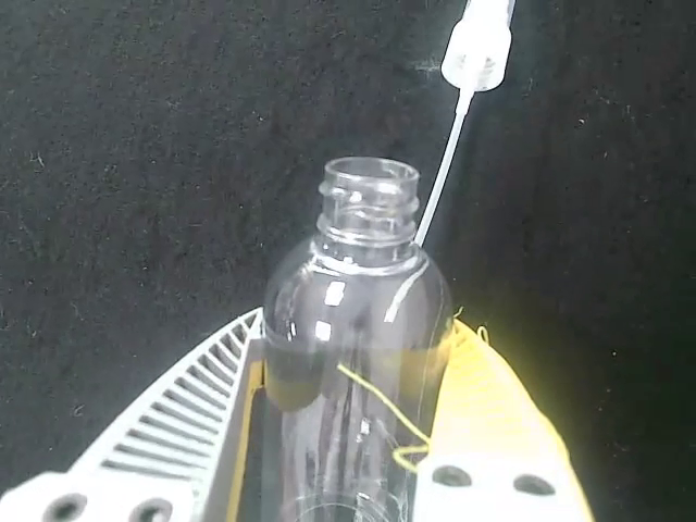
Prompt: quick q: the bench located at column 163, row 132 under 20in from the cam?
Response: yep

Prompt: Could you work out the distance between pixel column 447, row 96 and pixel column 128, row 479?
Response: 6.9in

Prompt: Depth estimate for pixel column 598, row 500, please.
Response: 6.2in

